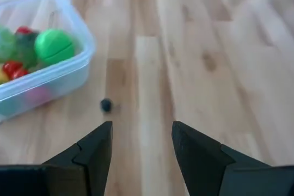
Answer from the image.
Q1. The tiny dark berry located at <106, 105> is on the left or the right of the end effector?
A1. left

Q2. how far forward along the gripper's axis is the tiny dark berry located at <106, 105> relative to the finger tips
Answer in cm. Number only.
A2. 10.0

